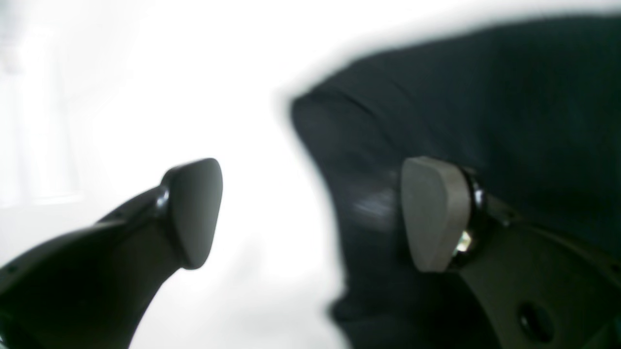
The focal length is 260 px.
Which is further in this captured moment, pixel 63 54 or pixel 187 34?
pixel 63 54

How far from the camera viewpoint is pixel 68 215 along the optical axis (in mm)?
338

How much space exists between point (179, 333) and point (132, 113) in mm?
226

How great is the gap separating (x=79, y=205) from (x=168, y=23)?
10.00 inches

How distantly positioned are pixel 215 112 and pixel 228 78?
3.0cm

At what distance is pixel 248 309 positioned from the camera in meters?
0.218

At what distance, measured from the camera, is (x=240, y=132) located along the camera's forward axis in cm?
21.0

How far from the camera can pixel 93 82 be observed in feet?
0.950

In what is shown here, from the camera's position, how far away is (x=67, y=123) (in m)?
0.321

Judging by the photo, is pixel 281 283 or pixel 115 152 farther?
pixel 115 152

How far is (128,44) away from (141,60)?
1.03 inches

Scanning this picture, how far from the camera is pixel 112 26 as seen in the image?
26.6 cm

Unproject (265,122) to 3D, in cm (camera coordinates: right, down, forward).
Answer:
(-3.8, -4.2, 20.1)

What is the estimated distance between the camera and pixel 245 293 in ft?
0.714

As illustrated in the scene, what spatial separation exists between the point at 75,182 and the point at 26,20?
0.761ft

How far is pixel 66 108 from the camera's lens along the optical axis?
319mm

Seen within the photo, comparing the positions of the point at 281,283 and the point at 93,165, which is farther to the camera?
the point at 93,165

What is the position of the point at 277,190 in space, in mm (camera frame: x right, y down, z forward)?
(-29, 10, 201)

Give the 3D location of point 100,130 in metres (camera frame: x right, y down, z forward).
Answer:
(-0.241, -0.052, 0.292)

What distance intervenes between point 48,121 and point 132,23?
0.208m

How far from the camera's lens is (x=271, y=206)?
0.204m
